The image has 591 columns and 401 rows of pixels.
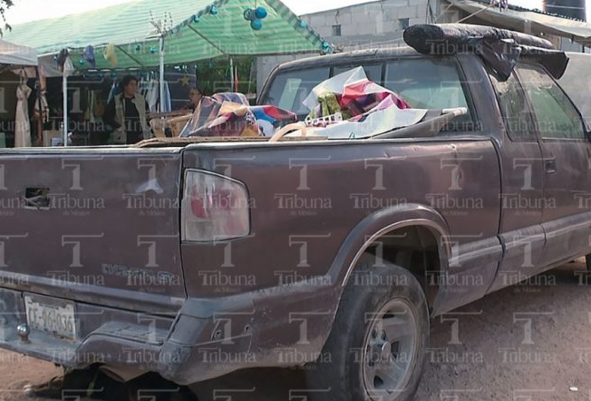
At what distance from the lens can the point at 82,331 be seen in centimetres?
292

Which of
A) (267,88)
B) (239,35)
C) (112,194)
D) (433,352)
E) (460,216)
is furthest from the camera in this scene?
(239,35)

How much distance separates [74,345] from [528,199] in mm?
2929

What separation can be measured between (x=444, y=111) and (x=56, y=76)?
10.2 metres

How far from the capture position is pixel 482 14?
42.1ft

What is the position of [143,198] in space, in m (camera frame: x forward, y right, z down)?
(2.68, -0.60, -0.01)

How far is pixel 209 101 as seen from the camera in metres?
4.69

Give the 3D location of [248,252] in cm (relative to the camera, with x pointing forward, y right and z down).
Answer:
(264, -18, 20)

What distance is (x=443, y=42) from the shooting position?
4194 mm

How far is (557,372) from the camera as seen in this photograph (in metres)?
4.13

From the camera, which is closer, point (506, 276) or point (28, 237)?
point (28, 237)

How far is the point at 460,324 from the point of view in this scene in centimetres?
502

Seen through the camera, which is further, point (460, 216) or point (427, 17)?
point (427, 17)

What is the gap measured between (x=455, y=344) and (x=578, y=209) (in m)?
1.46

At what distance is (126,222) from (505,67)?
278cm

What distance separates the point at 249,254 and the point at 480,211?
5.84ft

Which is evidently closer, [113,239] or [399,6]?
[113,239]

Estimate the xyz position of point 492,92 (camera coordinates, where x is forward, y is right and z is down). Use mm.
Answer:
(4229, 1232, -672)

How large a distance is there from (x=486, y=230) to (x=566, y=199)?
119 centimetres

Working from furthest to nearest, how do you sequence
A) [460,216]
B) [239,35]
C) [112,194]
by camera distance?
[239,35] → [460,216] → [112,194]

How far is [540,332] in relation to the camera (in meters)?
4.84

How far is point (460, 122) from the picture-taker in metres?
4.11

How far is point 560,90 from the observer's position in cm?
515
